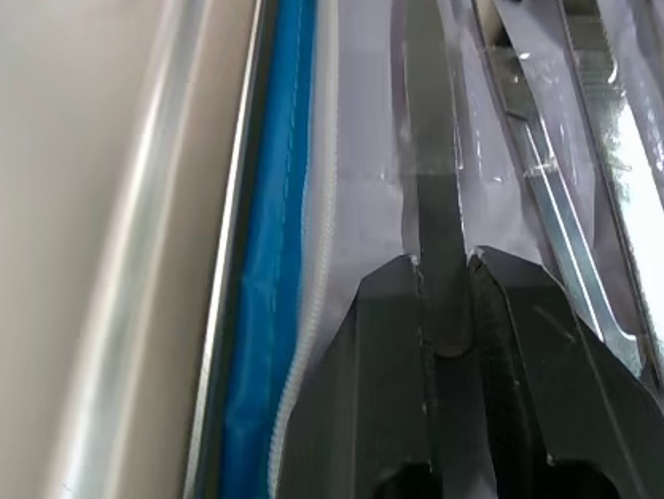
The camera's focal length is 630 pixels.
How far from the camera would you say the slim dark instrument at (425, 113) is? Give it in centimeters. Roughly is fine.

12 centimeters.

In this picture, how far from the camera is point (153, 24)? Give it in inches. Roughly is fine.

6 inches.

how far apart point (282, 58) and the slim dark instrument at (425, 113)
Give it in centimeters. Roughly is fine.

3 centimeters.

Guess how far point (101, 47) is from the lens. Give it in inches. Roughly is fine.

6 inches.

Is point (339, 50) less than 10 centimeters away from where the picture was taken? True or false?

False.

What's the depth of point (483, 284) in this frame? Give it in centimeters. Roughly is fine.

9 centimeters.

